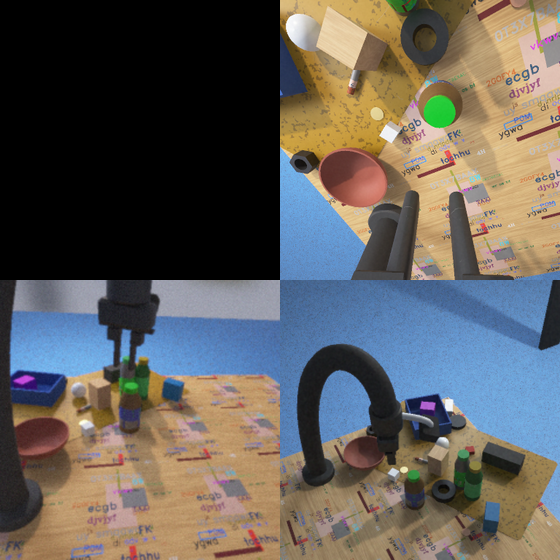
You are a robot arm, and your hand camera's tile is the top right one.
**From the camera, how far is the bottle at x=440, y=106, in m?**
0.149 meters.

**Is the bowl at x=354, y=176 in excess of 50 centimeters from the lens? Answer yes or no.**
No.

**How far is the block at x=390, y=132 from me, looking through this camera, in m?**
0.269 meters.

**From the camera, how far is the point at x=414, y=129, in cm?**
28.8 centimeters.

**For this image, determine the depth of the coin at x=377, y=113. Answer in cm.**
28.3 centimeters.

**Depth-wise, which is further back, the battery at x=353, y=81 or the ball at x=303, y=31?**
The battery.

